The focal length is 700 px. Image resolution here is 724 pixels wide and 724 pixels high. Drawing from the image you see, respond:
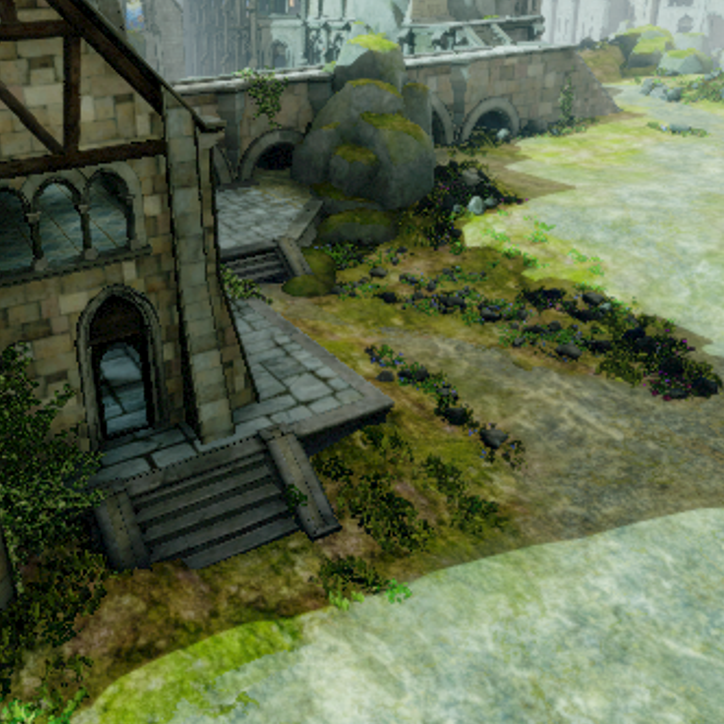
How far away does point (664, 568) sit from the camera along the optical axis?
15.1 m

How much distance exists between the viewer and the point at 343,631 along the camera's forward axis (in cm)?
1313

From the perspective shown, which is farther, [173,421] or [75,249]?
[173,421]

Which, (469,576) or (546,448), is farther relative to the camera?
(546,448)

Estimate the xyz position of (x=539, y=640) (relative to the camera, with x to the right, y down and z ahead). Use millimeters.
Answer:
(2756, 4419, 13479)

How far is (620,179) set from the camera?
33786mm

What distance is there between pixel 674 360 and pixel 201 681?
14951mm

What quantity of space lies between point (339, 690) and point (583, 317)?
15322 mm

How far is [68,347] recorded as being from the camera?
13.6 m

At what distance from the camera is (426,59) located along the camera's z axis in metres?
39.8

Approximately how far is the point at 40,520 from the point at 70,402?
2.40m

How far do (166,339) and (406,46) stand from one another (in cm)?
4027

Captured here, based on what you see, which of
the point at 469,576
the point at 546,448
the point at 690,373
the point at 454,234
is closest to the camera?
the point at 469,576

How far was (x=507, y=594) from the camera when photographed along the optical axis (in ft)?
46.7

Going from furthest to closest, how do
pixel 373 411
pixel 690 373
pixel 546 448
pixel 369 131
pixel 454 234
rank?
pixel 369 131 → pixel 454 234 → pixel 690 373 → pixel 546 448 → pixel 373 411

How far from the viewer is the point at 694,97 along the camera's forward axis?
50216 millimetres

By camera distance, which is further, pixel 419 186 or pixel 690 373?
pixel 419 186

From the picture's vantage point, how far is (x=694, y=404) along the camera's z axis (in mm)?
19972

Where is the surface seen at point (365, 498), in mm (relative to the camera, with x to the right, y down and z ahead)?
(-79, 2736, 15906)

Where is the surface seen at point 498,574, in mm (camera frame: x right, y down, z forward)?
(2332, 3738, 14625)

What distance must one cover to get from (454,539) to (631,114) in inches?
1620

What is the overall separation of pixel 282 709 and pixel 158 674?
6.63ft

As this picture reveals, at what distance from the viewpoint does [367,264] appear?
90.7ft
